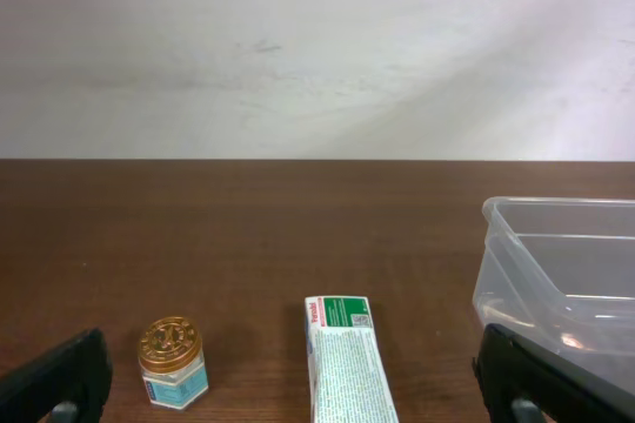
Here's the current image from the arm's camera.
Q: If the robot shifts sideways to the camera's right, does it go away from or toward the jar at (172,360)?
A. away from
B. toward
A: A.
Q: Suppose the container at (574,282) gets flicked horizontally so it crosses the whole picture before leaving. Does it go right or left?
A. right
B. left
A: B.
